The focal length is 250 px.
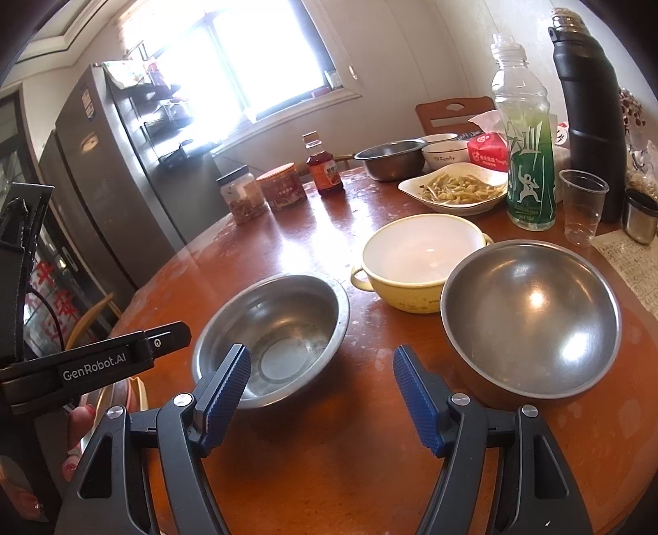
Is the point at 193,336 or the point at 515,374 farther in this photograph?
the point at 193,336

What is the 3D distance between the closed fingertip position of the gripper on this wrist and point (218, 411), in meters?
0.07

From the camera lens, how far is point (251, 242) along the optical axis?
493 mm

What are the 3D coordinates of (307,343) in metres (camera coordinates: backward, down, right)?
(-0.227, 0.056, -0.016)

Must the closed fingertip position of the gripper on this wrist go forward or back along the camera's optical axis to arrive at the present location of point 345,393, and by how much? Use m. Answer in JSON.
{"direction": "forward", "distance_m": 0.046}

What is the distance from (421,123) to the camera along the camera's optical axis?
0.94m

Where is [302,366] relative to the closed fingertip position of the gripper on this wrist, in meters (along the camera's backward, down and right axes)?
(-0.078, 0.036, -0.020)

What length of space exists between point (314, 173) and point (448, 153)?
289 millimetres

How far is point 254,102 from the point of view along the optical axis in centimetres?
117.6

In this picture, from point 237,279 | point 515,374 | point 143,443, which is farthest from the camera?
point 237,279

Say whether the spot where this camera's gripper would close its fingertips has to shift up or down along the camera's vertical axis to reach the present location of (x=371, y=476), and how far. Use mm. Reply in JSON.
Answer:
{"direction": "down", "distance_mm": 82}

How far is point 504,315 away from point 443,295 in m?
0.05

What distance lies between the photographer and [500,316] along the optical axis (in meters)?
0.14

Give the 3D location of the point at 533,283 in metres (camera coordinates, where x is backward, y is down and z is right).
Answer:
(-0.129, 0.001, 0.141)

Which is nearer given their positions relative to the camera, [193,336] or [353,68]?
[193,336]

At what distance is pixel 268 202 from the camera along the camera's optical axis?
589 millimetres

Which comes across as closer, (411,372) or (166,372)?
(411,372)

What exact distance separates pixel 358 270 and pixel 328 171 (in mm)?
377

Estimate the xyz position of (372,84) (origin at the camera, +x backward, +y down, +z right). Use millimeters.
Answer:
(-1011, -1026, 249)

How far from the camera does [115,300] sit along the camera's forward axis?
124.1 centimetres

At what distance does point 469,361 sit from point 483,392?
22 mm

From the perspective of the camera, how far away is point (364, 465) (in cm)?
12.6

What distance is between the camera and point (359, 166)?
122.9 cm

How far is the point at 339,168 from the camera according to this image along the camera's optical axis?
4.136 ft

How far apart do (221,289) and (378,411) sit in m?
0.31

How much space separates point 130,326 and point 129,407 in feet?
1.11

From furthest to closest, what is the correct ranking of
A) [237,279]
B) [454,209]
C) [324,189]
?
[324,189], [237,279], [454,209]
